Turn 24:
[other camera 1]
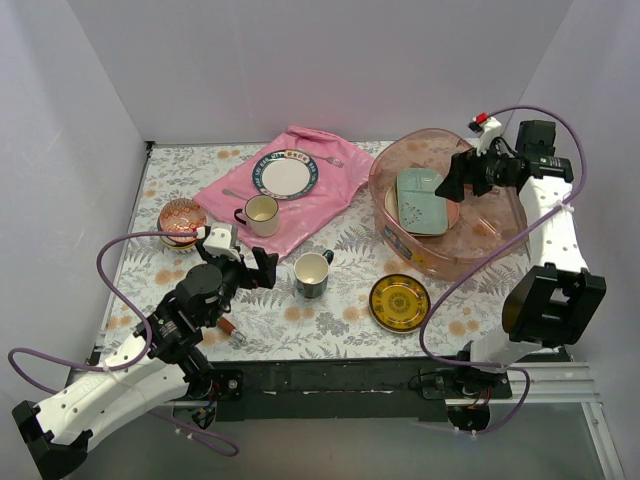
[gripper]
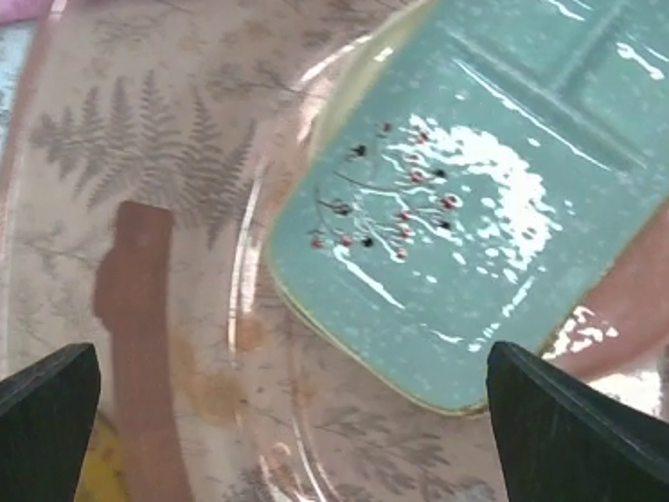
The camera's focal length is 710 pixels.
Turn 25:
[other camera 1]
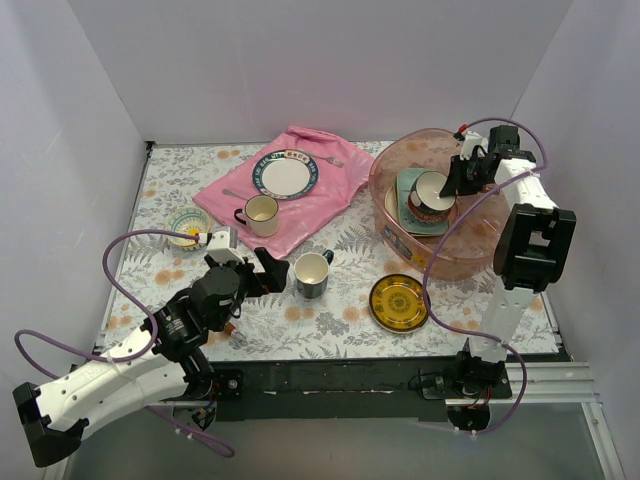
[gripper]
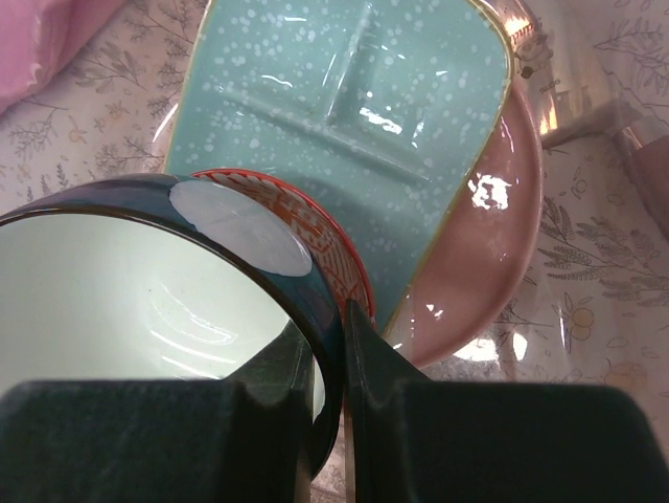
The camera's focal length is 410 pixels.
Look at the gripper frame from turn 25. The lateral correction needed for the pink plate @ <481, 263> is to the right.
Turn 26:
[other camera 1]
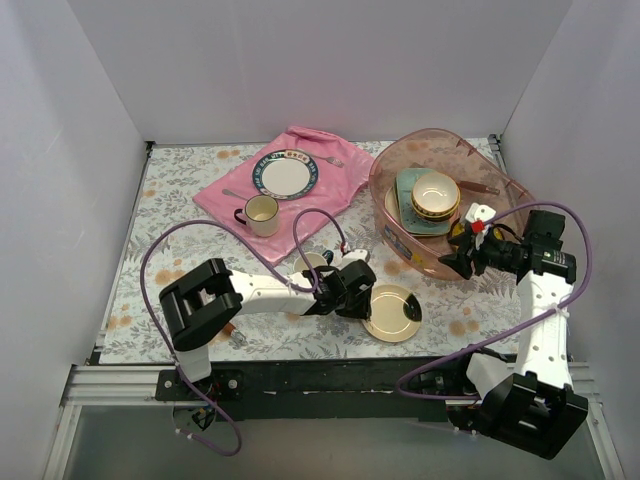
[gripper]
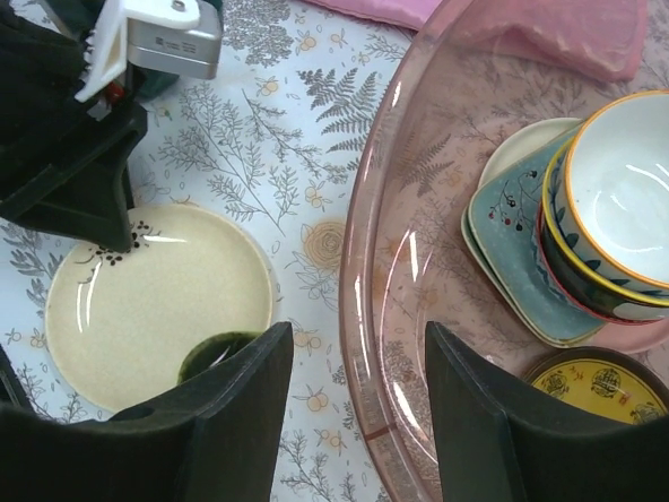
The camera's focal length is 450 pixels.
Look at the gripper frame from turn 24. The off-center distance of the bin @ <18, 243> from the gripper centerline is 9.7 cm to the left.
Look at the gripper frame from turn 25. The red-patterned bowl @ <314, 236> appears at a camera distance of 15.0 cm.
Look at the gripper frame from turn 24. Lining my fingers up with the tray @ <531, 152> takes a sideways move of 10.9 cm to the right.
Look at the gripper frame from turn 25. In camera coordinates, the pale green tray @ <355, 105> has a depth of 18.4 cm.
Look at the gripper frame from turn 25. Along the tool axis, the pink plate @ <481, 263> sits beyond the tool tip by 5.3 cm.
